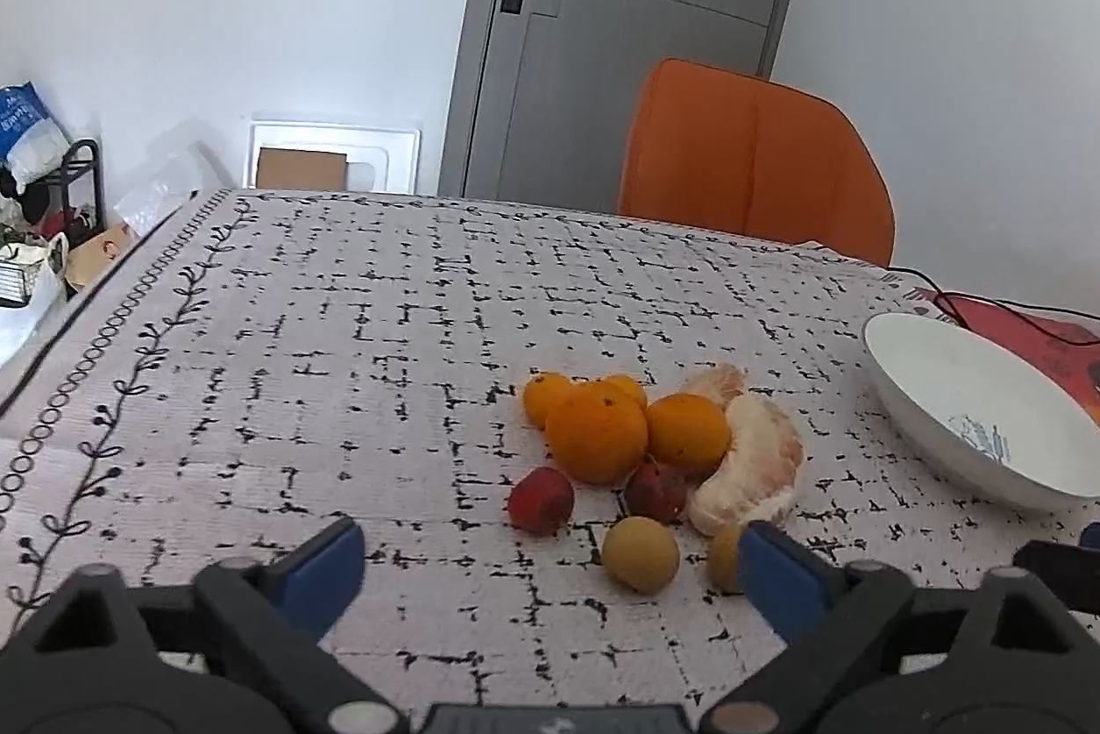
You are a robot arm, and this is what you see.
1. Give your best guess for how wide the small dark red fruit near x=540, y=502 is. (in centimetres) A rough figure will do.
roughly 2 cm
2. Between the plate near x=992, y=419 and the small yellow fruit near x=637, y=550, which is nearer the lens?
the small yellow fruit
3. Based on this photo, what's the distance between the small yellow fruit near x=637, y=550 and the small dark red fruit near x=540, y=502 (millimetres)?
roughly 39 mm
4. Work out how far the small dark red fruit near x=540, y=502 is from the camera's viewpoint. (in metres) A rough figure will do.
roughly 0.23 m
